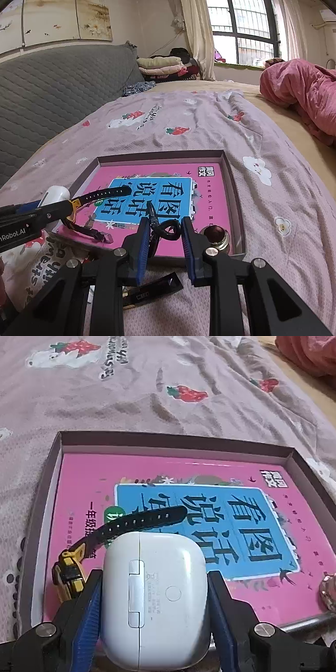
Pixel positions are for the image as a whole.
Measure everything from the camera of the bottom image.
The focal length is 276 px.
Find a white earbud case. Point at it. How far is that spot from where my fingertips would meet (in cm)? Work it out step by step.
Where the fingertips would meet: at (157, 578), depth ~ 13.1 cm
White earbud case: at (156, 601), depth ~ 10.0 cm
Ahead = object depth - fingertip depth = 10.0 - 13.1 = -3.1 cm
Right of the fingertips ~ -0.1 cm
Down from the fingertips ~ 0.1 cm
Straight-line distance = sqrt(ahead**2 + right**2 + down**2) = sqrt((-3.1)**2 + (-0.1)**2 + 0.1**2) = 3.1 cm
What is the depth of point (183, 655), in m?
0.094
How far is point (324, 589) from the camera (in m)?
0.216
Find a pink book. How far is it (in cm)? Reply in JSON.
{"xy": [207, 508], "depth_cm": 27.2}
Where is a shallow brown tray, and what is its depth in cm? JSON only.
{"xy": [176, 440], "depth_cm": 31.0}
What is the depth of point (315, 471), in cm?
34.7
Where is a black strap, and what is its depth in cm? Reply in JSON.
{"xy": [136, 524], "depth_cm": 23.1}
